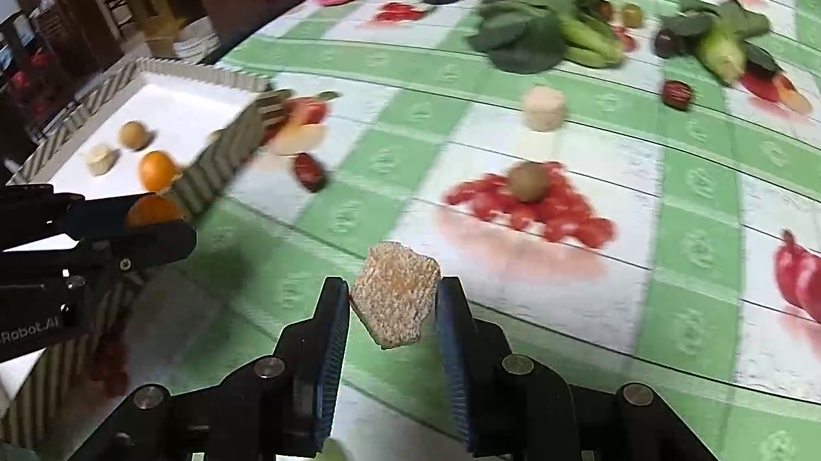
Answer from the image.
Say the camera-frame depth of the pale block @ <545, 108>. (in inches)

9.2 inches

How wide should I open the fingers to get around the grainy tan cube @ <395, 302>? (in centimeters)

2.4 centimeters

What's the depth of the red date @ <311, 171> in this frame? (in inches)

9.6 inches

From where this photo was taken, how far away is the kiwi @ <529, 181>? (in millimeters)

200 millimeters

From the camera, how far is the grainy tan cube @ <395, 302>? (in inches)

4.5 inches

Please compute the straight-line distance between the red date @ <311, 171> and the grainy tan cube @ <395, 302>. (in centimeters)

14.6 centimeters

